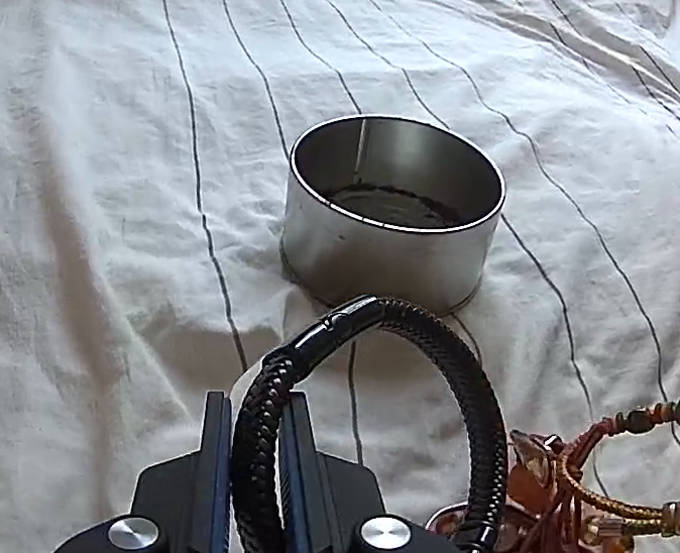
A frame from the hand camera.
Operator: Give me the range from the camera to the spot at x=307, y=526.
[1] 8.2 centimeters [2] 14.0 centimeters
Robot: 1
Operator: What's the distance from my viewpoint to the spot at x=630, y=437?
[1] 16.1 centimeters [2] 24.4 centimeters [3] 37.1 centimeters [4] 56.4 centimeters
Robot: 2
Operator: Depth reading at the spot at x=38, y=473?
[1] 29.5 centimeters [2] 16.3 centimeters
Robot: 2
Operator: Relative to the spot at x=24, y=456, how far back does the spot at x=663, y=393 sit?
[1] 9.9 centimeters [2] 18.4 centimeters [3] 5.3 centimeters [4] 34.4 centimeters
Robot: 1
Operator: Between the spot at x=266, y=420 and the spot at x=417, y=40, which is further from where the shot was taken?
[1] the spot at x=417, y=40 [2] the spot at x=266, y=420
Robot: 1
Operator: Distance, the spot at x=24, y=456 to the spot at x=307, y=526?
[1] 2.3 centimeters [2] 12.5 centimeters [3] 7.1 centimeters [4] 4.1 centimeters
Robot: 2
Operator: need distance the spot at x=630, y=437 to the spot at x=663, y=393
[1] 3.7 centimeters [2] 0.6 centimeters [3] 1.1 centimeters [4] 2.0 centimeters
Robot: 1
